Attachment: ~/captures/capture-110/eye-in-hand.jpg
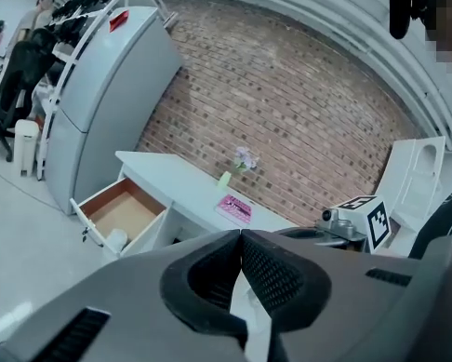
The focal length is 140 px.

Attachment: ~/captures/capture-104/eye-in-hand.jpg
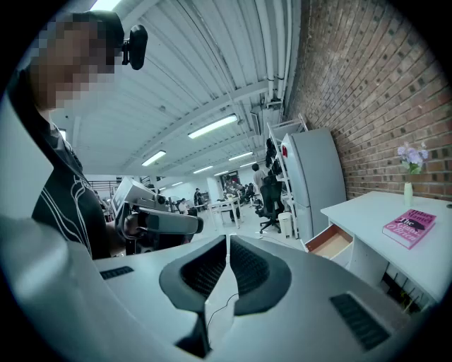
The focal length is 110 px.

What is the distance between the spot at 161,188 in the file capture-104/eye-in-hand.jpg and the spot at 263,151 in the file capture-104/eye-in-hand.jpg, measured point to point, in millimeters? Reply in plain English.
A straight line from the spot at 161,188 in the file capture-104/eye-in-hand.jpg to the spot at 263,151 in the file capture-104/eye-in-hand.jpg would be 4773 millimetres long.

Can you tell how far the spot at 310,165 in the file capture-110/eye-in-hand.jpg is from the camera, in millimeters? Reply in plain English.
In camera coordinates, the spot at 310,165 in the file capture-110/eye-in-hand.jpg has a depth of 1056 millimetres.

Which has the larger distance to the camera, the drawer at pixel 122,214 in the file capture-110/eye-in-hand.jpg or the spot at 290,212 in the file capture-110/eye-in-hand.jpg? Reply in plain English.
When the drawer at pixel 122,214 in the file capture-110/eye-in-hand.jpg and the spot at 290,212 in the file capture-110/eye-in-hand.jpg are compared by camera distance, the farther is the spot at 290,212 in the file capture-110/eye-in-hand.jpg.

